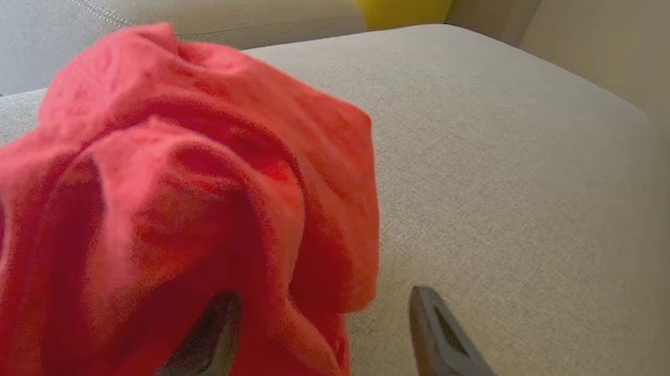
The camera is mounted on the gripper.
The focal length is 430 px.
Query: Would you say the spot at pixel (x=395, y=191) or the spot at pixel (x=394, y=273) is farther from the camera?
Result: the spot at pixel (x=395, y=191)
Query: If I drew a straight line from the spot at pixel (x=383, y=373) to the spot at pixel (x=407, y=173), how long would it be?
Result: roughly 155 mm
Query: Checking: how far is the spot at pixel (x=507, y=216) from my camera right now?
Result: roughly 277 mm
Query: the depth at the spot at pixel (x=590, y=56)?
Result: roughly 1150 mm
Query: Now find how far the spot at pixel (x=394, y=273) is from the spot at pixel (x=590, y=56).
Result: roughly 1188 mm
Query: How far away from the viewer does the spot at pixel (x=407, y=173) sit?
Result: roughly 297 mm
